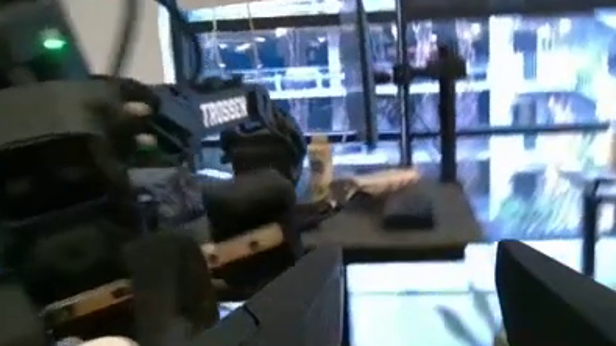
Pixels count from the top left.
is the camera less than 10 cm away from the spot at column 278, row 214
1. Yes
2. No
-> 2
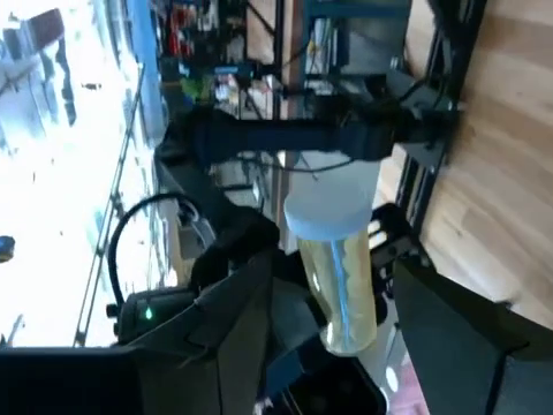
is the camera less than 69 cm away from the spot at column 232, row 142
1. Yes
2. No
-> 1
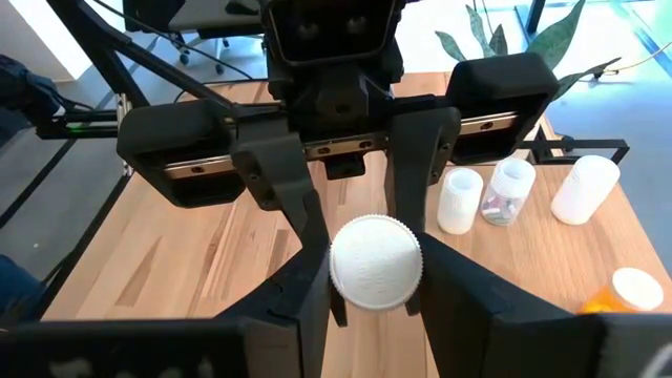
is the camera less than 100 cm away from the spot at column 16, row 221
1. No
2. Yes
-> 1
